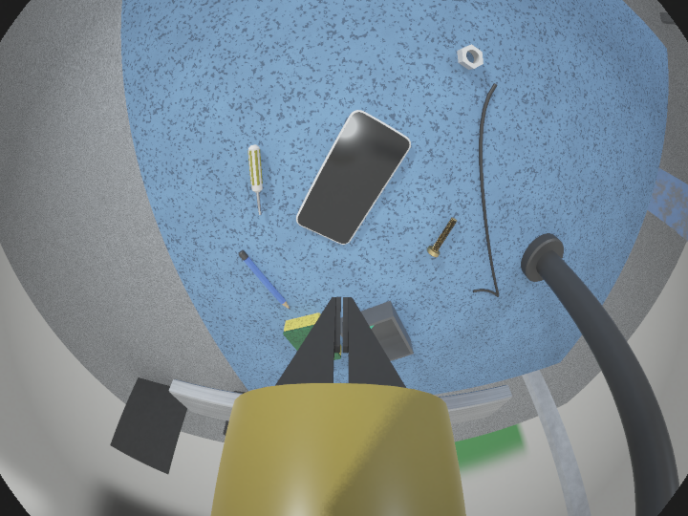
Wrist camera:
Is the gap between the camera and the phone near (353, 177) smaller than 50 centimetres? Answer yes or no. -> yes
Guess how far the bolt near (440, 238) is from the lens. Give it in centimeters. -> ~31.8 centimetres
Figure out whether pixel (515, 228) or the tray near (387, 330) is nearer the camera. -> pixel (515, 228)
